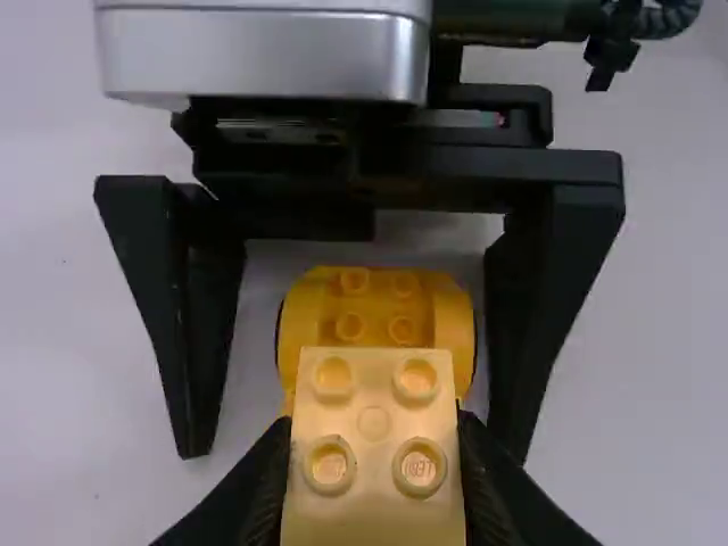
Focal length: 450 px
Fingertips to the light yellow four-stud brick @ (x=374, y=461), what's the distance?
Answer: 0.012 meters
